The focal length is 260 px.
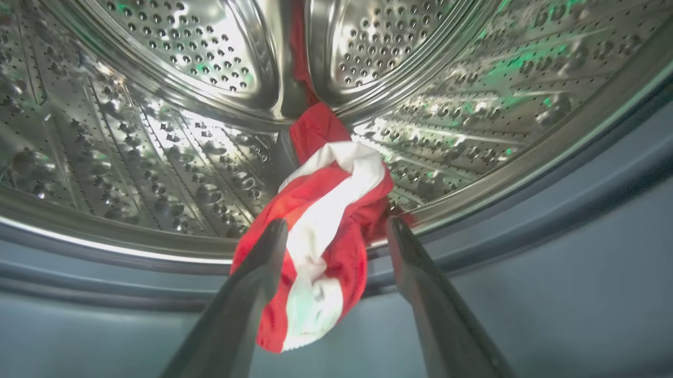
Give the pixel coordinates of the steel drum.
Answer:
(173, 158)

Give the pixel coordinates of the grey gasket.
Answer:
(526, 252)

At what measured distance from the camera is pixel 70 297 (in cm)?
13.0

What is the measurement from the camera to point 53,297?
127 mm

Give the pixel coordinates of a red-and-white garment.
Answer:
(326,220)
